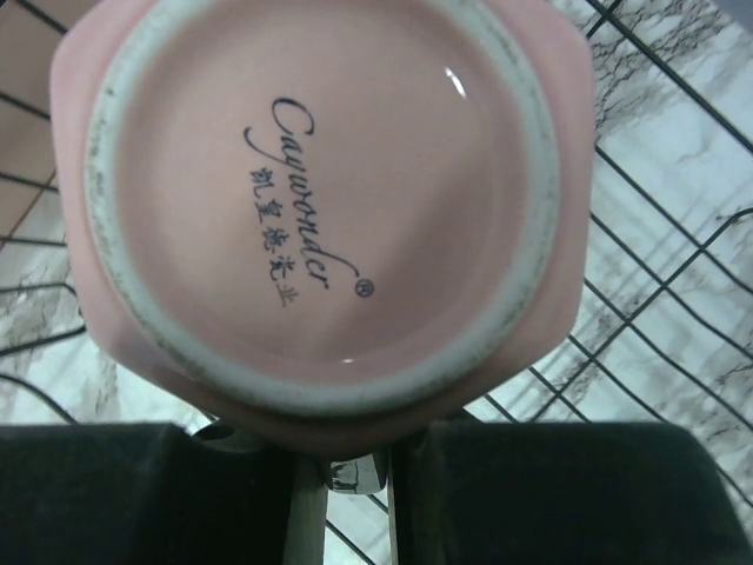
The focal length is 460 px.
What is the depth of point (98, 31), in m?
0.07
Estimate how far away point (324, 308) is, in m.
0.07
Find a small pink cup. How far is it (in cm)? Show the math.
Pixel: (325, 197)
Edges: (68, 228), (586, 228)
Size in pixels = 586 - 68 = 518 px
Physical size: about 7.9 cm
Distance = focal length * physical size / size in pixels = 460 * 7.9 / 518 = 7.0 cm
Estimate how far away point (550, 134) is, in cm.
6.6
